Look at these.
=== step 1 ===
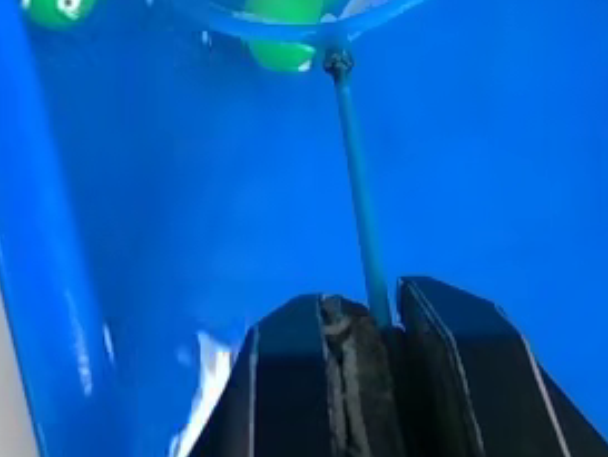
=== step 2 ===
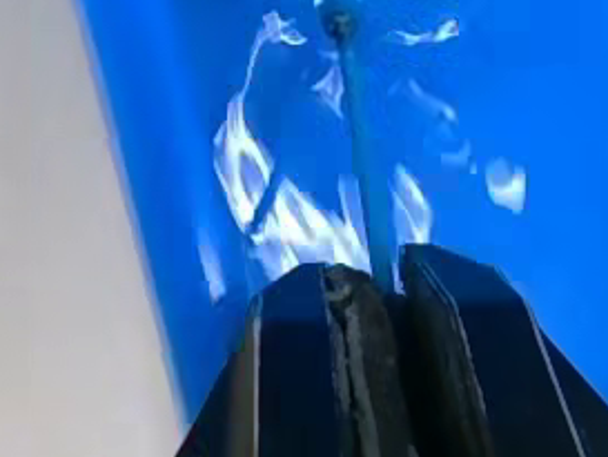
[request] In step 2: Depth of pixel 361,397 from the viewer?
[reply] approx. 67 millimeters
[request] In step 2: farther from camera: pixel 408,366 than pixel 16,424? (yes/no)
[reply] no
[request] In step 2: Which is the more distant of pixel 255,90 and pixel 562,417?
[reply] pixel 255,90
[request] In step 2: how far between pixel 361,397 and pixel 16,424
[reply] approx. 90 millimeters
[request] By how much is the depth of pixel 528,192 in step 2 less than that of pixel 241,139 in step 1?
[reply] 30 millimeters
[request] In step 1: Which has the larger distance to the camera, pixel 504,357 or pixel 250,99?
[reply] pixel 250,99
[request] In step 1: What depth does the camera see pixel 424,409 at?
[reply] approx. 72 millimeters
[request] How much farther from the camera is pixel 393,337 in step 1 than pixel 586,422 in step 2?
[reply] 20 millimeters
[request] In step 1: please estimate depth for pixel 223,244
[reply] approx. 166 millimeters
